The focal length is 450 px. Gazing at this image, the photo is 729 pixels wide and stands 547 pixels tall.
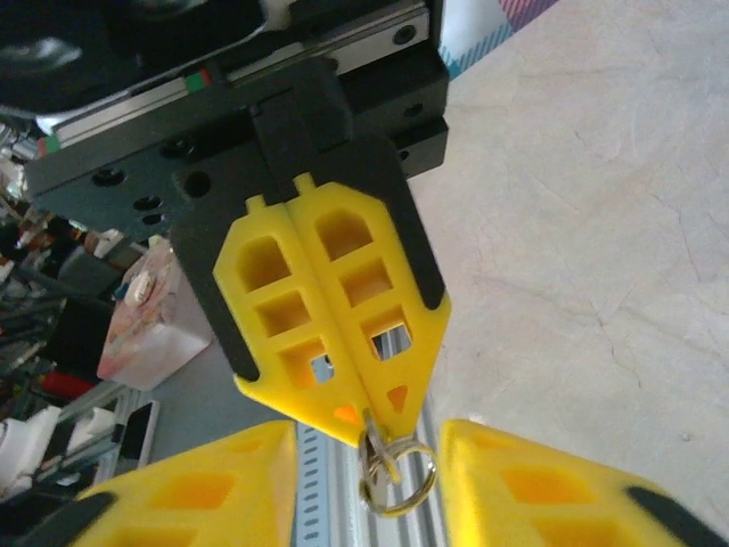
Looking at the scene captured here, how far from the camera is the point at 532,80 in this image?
20.13 inches

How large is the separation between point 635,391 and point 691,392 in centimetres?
3.1

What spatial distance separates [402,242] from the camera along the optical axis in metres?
0.10

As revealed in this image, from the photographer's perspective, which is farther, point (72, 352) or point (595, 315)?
point (72, 352)

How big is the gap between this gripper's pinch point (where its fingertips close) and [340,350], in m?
0.02

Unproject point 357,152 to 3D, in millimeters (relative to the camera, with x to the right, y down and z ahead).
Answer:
(0, -26, 95)

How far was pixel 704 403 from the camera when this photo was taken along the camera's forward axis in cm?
26.6

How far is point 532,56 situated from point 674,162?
25.4 centimetres

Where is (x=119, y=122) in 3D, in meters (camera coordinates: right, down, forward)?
(-0.054, -0.034, 0.099)

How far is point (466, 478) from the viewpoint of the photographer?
7.3 cm

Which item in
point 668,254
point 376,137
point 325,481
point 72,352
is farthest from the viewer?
point 72,352

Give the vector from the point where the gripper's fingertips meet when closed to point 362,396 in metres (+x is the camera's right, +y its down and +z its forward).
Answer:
(-0.001, -0.008, 0.006)

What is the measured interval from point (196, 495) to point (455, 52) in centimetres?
71.0

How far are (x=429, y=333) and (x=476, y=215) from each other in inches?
15.23

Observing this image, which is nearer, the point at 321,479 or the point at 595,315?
the point at 595,315

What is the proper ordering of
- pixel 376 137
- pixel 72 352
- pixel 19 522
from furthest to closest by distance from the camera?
pixel 72 352 > pixel 19 522 > pixel 376 137

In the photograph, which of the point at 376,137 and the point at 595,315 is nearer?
the point at 376,137

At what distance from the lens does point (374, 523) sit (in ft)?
1.20

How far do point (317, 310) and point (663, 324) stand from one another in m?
0.30

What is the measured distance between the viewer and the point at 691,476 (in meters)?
0.25

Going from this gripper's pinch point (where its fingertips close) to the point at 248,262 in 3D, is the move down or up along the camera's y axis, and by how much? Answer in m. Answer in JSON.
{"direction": "up", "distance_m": 0.038}

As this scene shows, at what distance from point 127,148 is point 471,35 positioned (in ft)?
2.19

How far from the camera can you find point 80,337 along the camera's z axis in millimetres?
2874

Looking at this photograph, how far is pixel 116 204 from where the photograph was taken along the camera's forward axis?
0.11 meters

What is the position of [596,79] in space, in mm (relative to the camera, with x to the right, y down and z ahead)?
(241, -199, 450)

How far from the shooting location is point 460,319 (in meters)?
0.41

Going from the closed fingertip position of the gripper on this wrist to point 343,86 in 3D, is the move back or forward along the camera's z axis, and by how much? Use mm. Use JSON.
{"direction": "forward", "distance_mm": 25}
